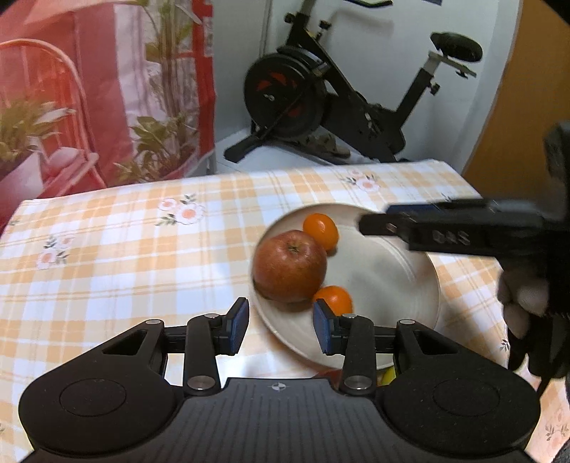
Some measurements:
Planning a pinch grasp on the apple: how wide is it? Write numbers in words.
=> six centimetres
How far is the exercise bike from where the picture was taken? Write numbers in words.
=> one hundred fourteen centimetres
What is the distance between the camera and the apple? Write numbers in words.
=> twenty-one centimetres
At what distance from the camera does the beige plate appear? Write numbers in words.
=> twenty-seven centimetres
